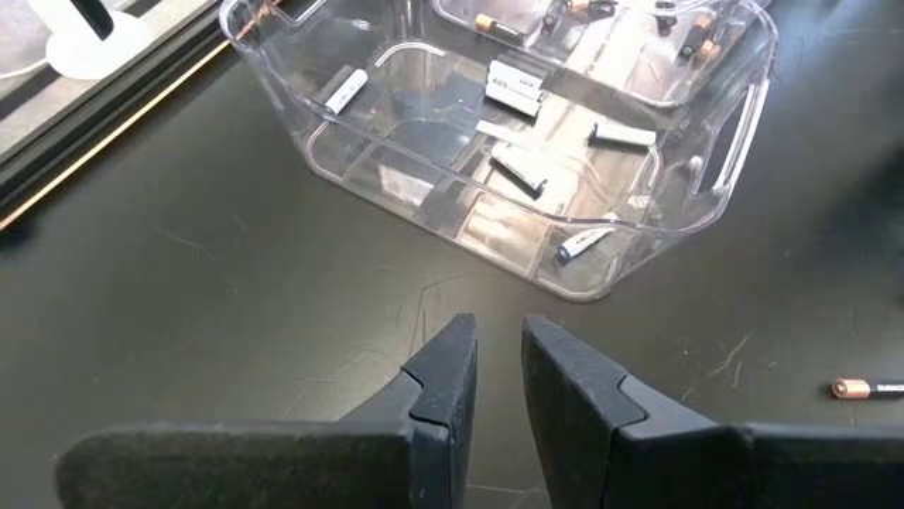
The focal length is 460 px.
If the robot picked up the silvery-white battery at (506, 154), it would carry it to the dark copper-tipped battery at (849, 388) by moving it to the right in the frame.
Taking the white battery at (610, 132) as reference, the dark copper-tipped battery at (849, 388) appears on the right side in the photo.
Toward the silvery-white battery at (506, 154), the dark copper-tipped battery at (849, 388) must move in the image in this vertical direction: up.
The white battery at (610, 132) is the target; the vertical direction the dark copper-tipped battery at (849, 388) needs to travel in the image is up.
